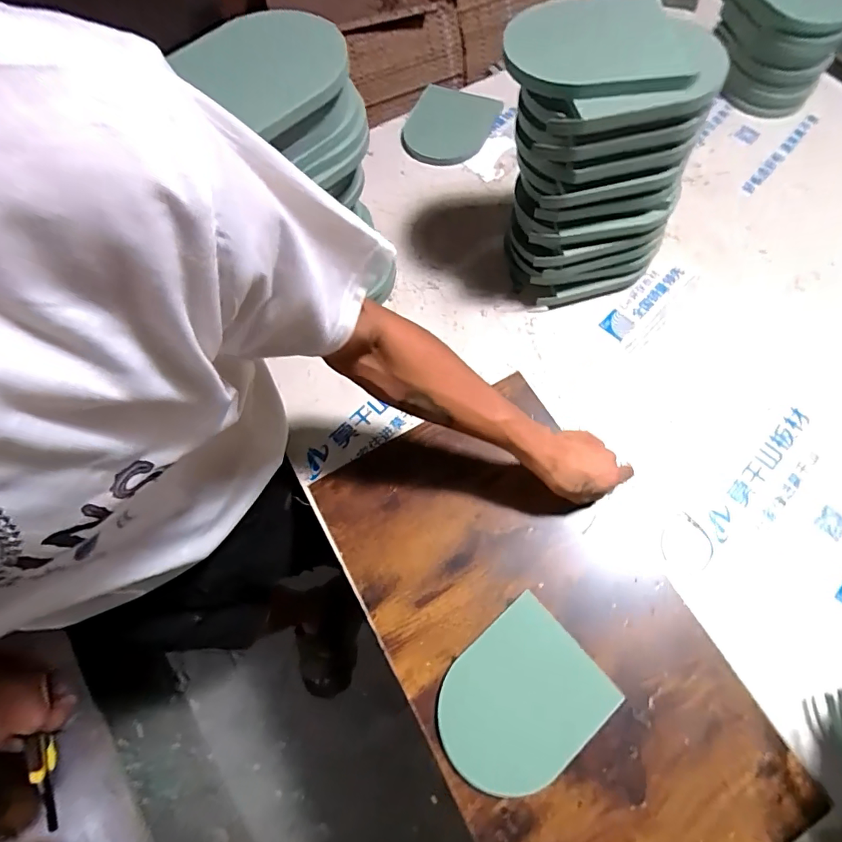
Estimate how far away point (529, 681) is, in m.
0.509
